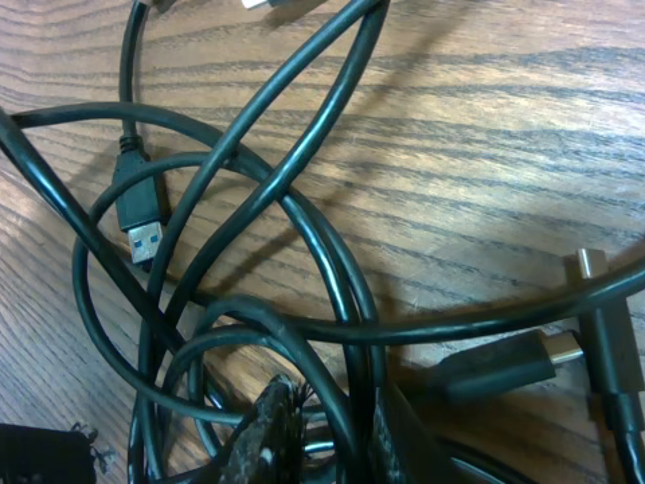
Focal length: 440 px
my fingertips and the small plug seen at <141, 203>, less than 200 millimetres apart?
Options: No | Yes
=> Yes
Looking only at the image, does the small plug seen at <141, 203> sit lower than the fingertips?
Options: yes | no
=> no
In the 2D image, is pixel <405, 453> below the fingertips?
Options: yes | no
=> yes
